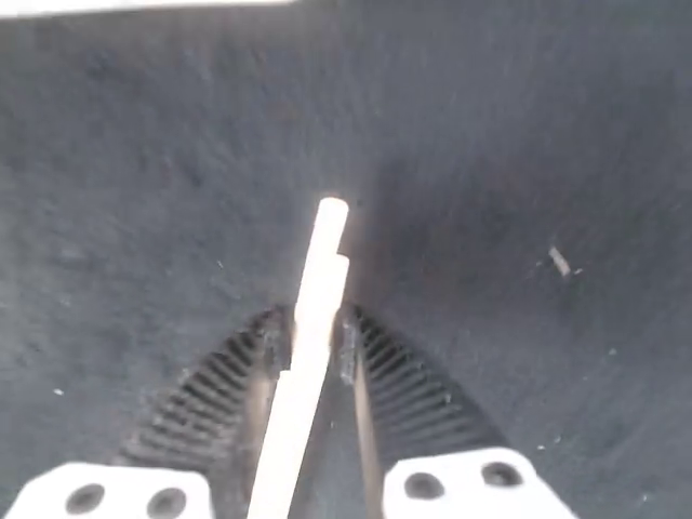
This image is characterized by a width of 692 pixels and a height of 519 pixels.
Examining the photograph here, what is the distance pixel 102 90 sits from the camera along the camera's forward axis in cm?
11.7

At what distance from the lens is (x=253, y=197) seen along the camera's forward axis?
124 mm

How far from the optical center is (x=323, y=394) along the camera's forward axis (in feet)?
0.442

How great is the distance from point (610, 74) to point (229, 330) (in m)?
0.115

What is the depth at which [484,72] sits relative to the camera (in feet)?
0.371

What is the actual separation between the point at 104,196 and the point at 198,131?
3.1 centimetres

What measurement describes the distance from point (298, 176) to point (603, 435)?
0.114 meters

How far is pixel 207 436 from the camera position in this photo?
0.085 metres

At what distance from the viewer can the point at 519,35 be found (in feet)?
0.362

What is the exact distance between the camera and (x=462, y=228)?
0.125 metres

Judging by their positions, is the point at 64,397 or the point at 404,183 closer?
the point at 404,183

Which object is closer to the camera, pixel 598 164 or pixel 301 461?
pixel 598 164

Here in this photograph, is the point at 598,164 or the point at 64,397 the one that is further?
the point at 64,397

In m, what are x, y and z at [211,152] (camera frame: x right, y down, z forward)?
(-0.036, -0.026, 0.121)

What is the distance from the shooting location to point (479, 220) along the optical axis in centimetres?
12.4

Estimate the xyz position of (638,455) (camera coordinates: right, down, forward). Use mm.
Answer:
(83, 58, 144)

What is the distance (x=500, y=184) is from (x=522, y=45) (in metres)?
0.032
